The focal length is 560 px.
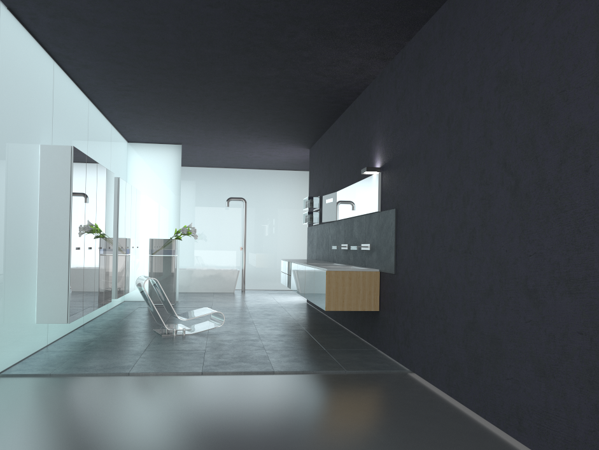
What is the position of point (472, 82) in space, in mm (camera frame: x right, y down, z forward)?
(1498, -1235, 4953)

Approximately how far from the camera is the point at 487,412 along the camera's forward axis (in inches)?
176

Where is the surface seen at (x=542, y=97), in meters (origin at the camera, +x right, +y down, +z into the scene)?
(1.64, -0.86, 3.85)

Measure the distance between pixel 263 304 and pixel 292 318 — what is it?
97.3 inches

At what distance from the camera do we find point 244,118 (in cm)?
1082

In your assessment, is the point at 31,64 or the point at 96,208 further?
the point at 96,208

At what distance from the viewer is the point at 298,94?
901cm

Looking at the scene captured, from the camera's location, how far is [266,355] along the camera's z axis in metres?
6.99

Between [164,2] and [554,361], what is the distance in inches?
189

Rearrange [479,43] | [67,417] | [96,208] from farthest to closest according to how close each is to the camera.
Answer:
1. [96,208]
2. [479,43]
3. [67,417]

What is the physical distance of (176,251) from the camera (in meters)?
13.1

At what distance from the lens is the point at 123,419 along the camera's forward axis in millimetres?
4405

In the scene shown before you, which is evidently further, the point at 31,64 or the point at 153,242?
the point at 153,242

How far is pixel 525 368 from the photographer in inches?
155

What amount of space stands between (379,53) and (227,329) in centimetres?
485

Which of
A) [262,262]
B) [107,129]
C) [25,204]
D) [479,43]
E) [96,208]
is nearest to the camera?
[479,43]

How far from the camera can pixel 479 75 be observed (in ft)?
15.8

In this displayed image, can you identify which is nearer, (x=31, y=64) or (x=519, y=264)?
(x=519, y=264)

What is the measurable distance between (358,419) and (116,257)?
6.93m

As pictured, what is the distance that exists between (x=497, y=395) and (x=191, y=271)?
12.7 meters

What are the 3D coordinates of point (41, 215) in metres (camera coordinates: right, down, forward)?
(-3.19, -0.12, 6.97)

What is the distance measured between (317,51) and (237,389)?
4.16m

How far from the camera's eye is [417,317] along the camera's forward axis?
6107 millimetres
